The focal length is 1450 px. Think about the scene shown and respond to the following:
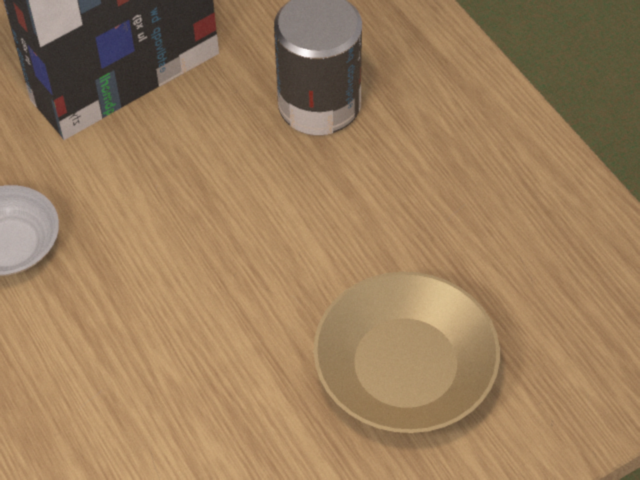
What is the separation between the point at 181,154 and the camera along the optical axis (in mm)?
1270

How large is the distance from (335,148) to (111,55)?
0.210 m

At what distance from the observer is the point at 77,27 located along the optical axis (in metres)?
1.192

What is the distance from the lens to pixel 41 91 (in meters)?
1.255

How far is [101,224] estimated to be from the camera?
1228 millimetres

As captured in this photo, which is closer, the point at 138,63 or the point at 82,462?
the point at 82,462

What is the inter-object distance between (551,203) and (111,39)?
0.399 m

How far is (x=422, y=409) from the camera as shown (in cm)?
111.7

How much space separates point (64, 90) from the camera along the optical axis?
48.61 inches

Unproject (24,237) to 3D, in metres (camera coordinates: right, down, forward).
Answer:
(-0.248, -0.002, 1.216)

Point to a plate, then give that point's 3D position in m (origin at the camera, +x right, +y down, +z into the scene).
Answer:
(406, 352), at (0.069, 0.089, 1.149)

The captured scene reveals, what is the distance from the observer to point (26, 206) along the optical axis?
1.225 metres

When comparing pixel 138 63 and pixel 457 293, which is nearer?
pixel 457 293

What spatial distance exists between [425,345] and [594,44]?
5.046 feet

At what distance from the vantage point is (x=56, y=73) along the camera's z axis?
1.214 m

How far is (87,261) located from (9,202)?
0.087 metres

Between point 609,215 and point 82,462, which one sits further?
point 609,215

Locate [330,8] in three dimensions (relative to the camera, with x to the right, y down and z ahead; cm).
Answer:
(0.9, -19.4, 121.7)
